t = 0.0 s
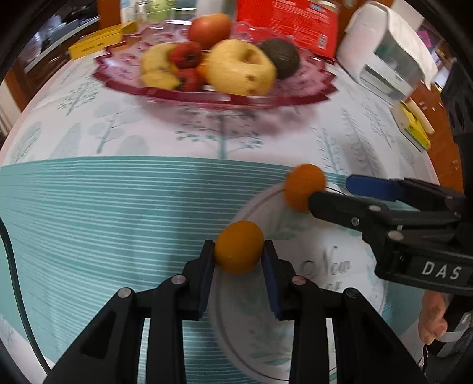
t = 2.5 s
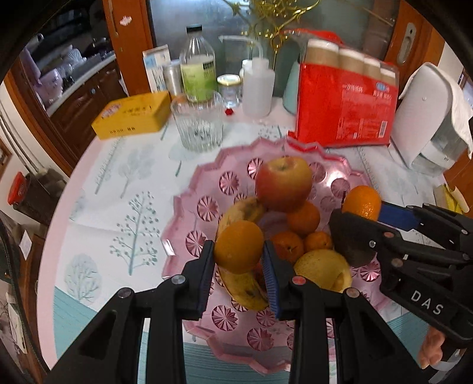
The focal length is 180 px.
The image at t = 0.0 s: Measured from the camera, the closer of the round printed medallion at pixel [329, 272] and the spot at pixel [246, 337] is the spot at pixel [246, 337].
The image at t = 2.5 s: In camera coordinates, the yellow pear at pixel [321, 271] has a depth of 15 centimetres.
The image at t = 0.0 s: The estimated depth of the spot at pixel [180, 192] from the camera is 14 centimetres.
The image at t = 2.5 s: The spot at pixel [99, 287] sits 19 centimetres from the camera.
